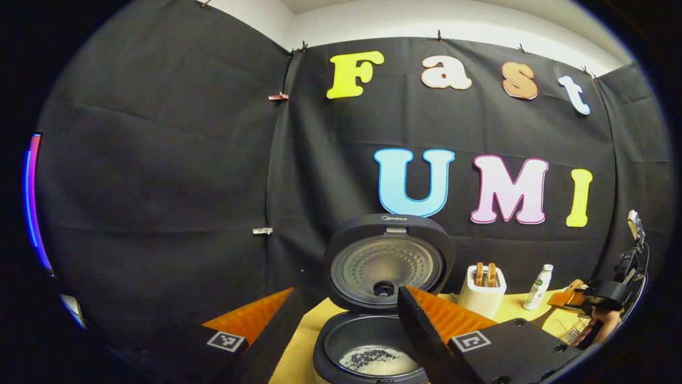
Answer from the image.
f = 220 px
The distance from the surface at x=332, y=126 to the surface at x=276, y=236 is 665 mm.
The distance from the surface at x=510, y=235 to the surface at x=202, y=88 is 1414 mm.
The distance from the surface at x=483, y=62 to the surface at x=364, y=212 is 1031 mm.
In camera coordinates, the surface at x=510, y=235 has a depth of 683 mm.
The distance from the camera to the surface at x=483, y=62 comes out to 693 mm.
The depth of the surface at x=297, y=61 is 1056 mm.
